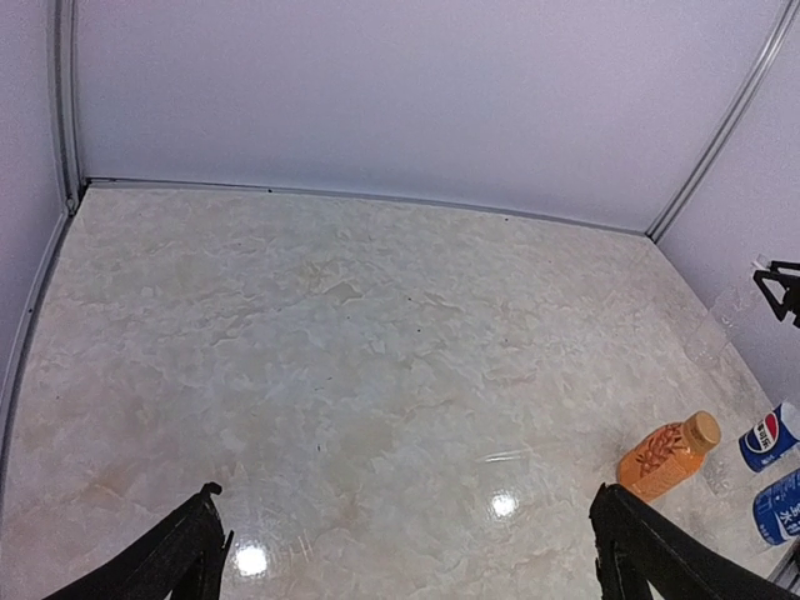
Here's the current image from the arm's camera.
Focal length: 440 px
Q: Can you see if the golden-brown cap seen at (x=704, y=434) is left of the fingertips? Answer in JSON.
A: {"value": false}
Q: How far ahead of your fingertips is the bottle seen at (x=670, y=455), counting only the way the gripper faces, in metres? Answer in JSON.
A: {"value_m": 0.188}
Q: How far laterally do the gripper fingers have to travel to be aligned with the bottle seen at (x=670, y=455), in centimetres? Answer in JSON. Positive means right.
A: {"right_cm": 26.0}
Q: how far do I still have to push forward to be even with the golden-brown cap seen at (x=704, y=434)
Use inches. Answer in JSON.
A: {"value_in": 7.1}
